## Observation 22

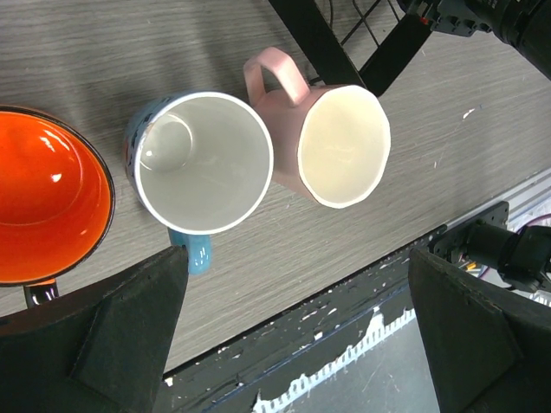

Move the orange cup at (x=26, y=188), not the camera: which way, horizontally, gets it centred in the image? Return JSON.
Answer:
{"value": "right"}
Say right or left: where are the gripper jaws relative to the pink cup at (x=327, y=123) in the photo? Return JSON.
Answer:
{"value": "left"}
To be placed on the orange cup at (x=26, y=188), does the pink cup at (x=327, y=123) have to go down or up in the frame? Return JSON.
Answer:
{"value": "down"}
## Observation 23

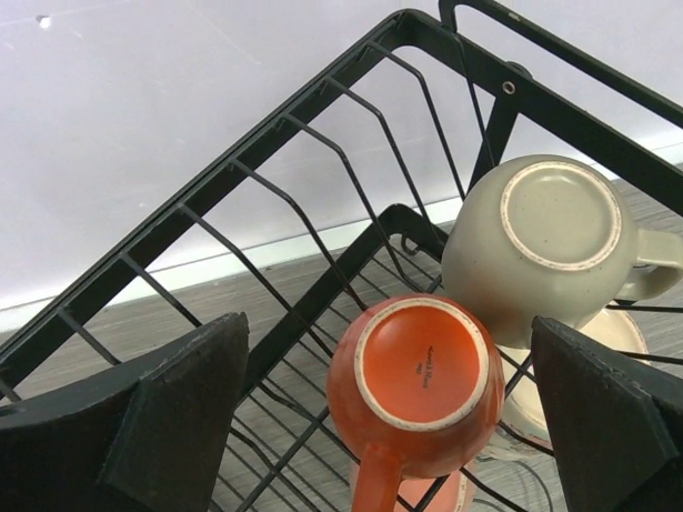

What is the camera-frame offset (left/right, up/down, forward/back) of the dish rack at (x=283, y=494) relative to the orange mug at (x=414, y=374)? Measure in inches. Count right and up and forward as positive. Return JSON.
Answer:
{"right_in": -3.3, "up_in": -5.1, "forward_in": 8.0}
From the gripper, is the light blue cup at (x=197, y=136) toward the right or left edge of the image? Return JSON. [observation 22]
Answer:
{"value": "left"}
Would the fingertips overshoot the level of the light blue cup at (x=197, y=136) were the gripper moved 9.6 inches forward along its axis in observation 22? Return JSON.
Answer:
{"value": true}
